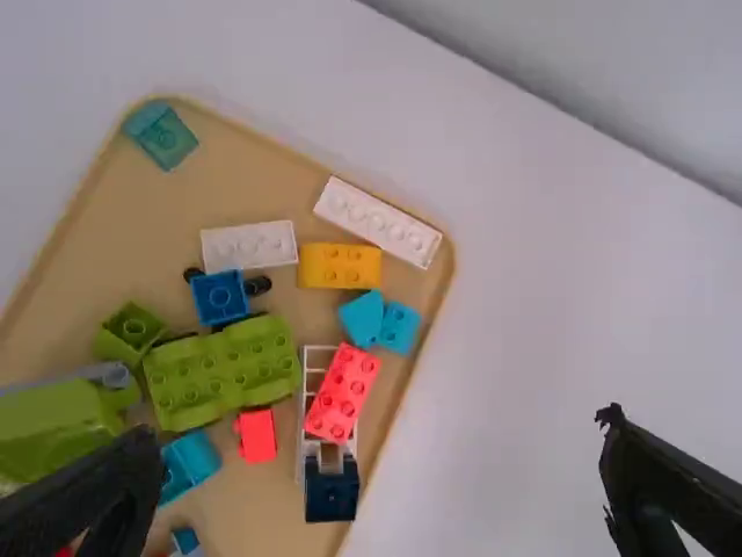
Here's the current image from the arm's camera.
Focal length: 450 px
Prompt: how long the white brick at (379, 222) in real life
Reply in plain English.
Response: About 9.6 cm, I think.

Prompt: How wide is the white brick at (379, 222), so I know how far to open the claw? Reply in plain English.
Response: Somewhere near 3.2 cm.

Prompt: Sanity check: how long is the yellow brick at (339, 266) really? Reply in plain English.
Response: Maybe 6.0 cm.

Prompt: What's the yellow brick at (339, 266)'s width? Reply in plain English.
Response: Around 3.3 cm across.

Prompt: please estimate depth for the white brick at (379, 222)
Reply in plain English.
Response: I'd estimate 34.1 cm.

